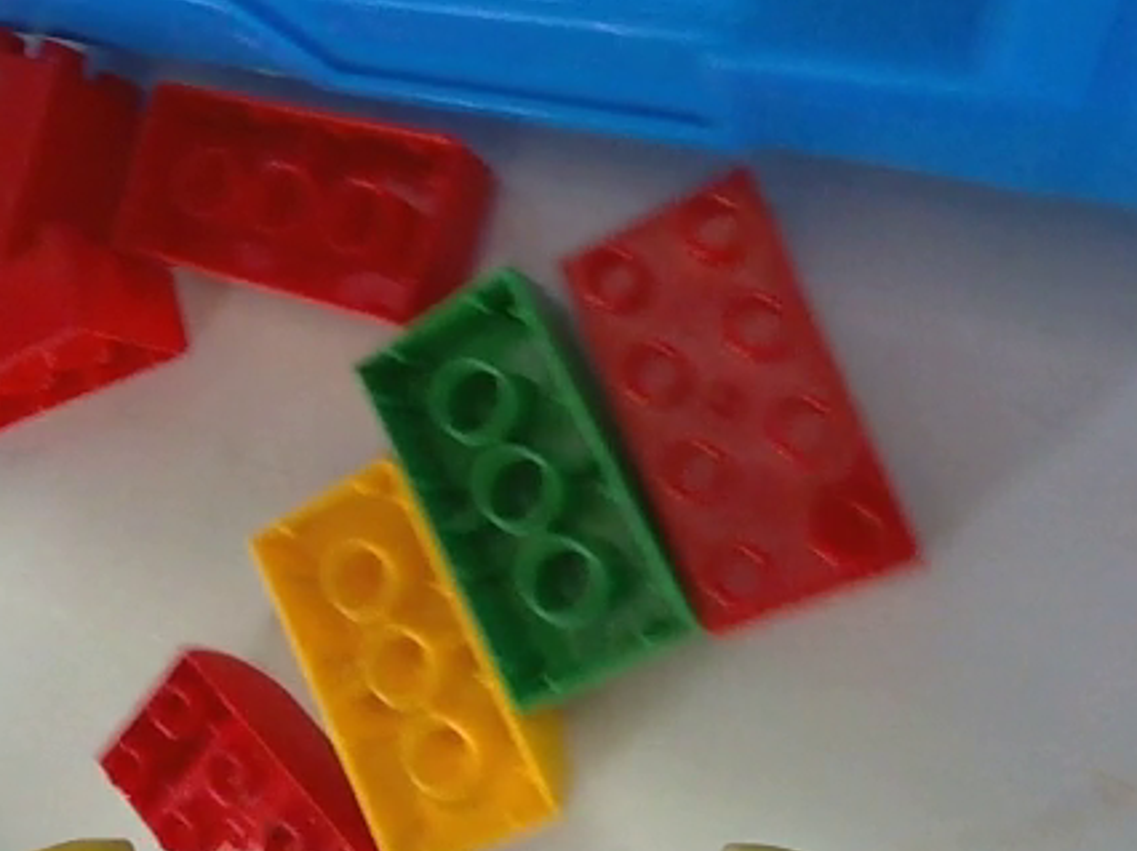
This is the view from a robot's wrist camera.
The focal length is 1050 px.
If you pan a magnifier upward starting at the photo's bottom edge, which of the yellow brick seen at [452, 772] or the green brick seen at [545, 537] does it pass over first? the yellow brick
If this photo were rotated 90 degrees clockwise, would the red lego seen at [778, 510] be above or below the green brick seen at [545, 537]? below
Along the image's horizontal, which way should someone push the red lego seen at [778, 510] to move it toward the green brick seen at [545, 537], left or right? left
